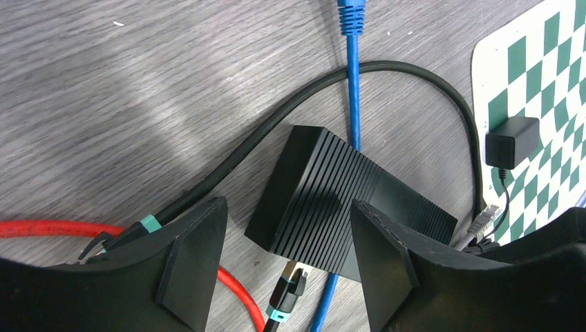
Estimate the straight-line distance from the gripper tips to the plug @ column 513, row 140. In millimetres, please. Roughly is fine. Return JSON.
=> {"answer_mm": 238}
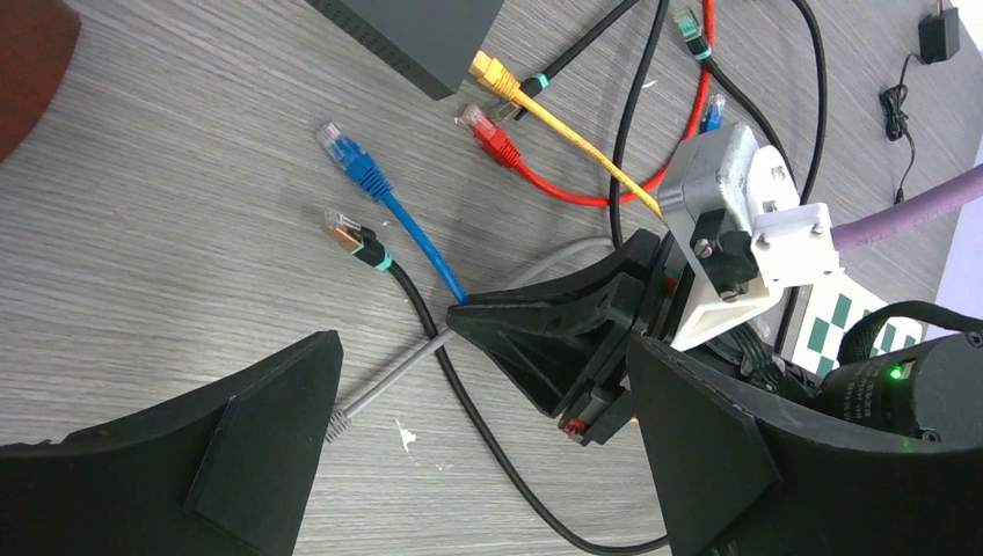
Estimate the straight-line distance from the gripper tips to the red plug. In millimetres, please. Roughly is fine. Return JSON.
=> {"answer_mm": 173}
